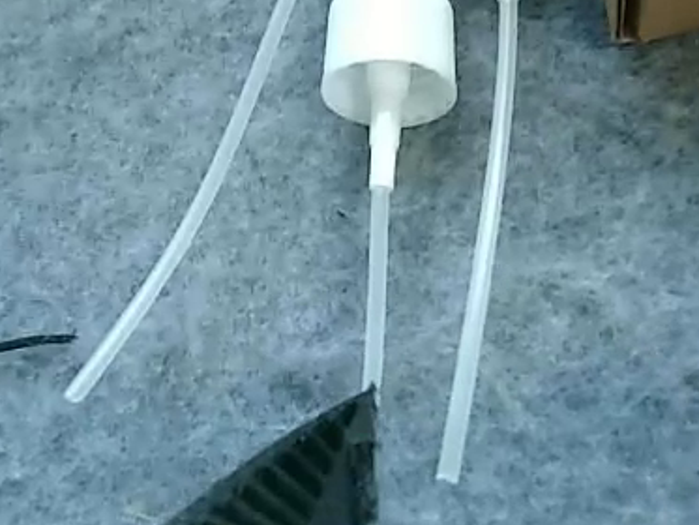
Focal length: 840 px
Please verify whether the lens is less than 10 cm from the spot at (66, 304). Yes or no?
no

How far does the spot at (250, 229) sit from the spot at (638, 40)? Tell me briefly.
Somewhere around 7.6 cm.

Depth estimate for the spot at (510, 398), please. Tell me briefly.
I'd say 13.7 cm.

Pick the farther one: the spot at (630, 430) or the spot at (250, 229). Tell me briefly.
The spot at (250, 229) is deeper.

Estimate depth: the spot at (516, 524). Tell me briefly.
13.2 cm or so.

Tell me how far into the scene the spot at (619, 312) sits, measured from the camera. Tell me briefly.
Depth: 13.6 cm.

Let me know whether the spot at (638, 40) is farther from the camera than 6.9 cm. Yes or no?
yes

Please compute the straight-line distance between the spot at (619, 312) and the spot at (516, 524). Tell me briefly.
About 3.8 cm, straight-line.

